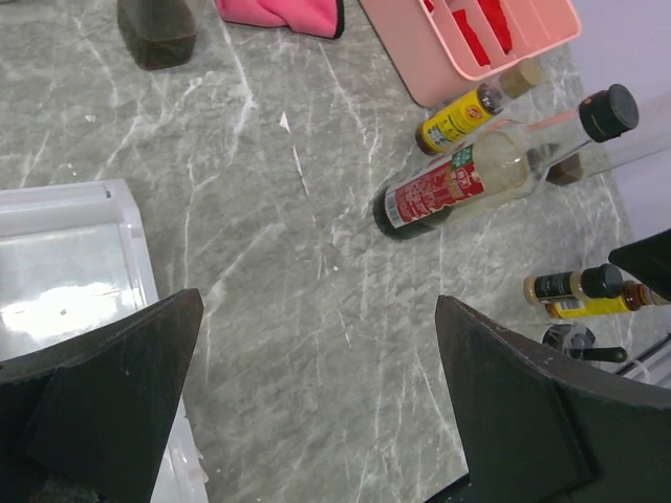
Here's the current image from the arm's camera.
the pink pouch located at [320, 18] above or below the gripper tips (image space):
Above.
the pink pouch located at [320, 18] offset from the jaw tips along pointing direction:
406 millimeters.
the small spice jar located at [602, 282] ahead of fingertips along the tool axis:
189 millimeters.
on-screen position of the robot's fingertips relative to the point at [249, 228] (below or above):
Below.
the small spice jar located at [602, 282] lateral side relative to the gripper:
Right.
